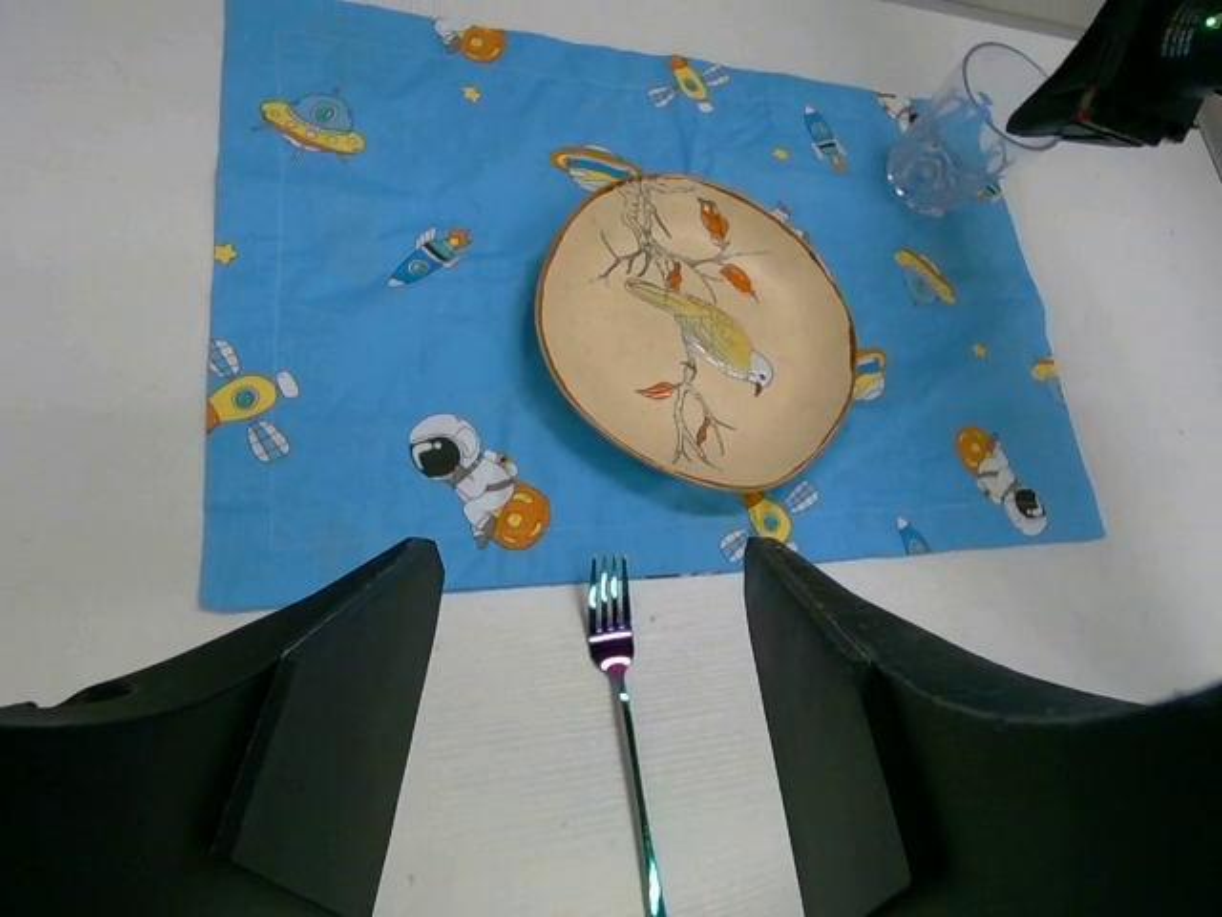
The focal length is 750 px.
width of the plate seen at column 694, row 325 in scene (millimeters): 194
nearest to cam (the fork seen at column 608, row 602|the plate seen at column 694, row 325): fork
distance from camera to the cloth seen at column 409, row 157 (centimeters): 43
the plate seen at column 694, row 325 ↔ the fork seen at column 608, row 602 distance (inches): 7
